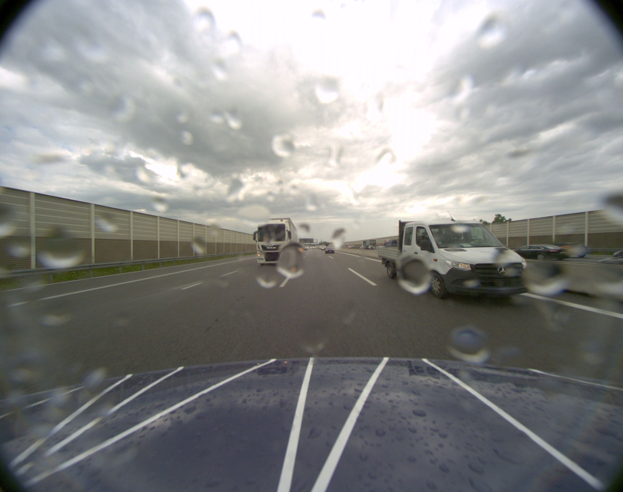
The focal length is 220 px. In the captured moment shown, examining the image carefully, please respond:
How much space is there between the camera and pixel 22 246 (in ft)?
47.0

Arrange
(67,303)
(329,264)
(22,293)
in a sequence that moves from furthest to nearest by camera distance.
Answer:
(329,264) → (22,293) → (67,303)

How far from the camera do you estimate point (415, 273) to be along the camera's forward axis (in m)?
7.87

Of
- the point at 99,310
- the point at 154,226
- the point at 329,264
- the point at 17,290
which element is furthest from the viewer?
the point at 154,226

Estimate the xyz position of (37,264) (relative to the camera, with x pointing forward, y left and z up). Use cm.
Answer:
(1512, 1901, -112)

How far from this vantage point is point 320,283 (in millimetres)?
9580

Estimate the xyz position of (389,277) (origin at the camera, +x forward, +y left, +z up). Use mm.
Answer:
(10536, -3714, -1394)

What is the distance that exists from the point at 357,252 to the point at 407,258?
28595 millimetres

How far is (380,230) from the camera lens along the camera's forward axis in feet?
36.4

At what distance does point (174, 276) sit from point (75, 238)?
39.1 feet

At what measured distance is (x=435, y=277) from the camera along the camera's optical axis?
7.69 metres

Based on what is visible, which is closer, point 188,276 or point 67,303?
point 67,303

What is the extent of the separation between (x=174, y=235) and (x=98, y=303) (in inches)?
1045

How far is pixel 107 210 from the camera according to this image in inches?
801

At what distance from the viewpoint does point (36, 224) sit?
49.5 ft

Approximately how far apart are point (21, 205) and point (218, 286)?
16.5 metres

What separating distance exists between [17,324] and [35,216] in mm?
16190

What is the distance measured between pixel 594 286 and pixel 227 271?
16299 mm

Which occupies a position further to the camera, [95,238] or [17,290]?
[95,238]

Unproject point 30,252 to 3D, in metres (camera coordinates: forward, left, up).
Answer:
(14.69, 18.97, -0.24)

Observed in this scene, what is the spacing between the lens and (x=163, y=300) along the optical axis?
7.23 meters

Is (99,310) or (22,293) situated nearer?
(99,310)

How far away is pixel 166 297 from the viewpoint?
7.61m
